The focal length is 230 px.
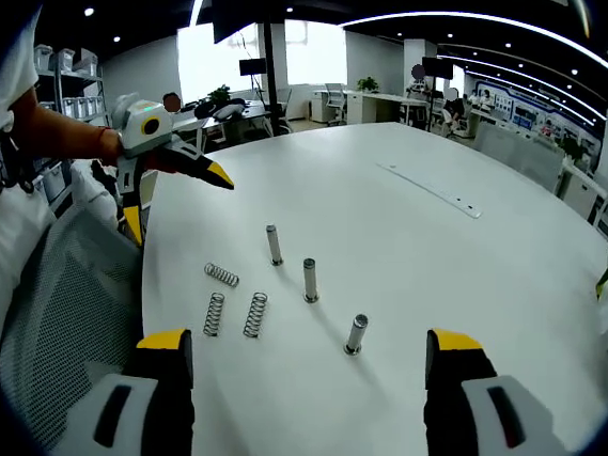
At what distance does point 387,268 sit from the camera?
10.91 inches

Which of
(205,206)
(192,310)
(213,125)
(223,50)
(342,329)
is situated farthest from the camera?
(223,50)

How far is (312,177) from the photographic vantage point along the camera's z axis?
1.652ft

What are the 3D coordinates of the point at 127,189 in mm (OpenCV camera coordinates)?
(-214, -46, 209)

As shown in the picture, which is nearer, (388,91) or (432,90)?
(432,90)

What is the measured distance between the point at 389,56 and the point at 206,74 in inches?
185.27

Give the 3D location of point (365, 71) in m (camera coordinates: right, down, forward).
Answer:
(1.545, -4.009, 4.570)

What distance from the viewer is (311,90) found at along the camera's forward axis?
4458mm

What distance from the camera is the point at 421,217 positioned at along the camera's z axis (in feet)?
1.189

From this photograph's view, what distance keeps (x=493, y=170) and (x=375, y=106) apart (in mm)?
3512

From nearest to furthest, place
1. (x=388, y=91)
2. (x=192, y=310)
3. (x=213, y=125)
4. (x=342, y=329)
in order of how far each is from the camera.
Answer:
(x=342, y=329) < (x=192, y=310) < (x=213, y=125) < (x=388, y=91)

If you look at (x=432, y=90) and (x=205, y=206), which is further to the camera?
(x=432, y=90)

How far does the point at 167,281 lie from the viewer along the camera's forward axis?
10.72 inches

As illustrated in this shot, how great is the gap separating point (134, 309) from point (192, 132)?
2210mm

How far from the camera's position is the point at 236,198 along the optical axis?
1.476ft

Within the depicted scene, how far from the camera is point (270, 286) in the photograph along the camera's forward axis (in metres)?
0.265

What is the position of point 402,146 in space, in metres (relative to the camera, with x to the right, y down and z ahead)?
(0.345, -0.287, 0.705)

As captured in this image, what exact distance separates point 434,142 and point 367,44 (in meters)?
5.584

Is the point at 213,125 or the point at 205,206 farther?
the point at 213,125

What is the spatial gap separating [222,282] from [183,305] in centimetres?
6.2

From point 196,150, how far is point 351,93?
4.032 metres

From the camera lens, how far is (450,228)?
1.095 ft

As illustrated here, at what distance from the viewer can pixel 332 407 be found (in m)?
0.148
